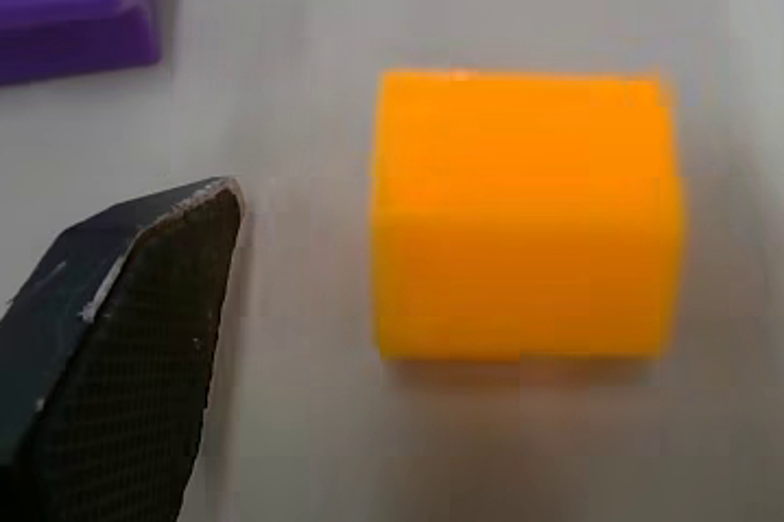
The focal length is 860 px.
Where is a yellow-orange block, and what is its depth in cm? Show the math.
Position in the image: (529, 219)
Edge pixels: (371, 213), (683, 220)
Apparent size = √((683 - 371)² + (220 - 213)²) = 312 px
Real size ≈ 3.1 cm
Depth = focal length × real size / apparent size = 860 × 3.1 / 312 = 8.5 cm
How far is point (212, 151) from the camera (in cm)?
11.2
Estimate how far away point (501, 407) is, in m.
0.095
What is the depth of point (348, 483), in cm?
9.0
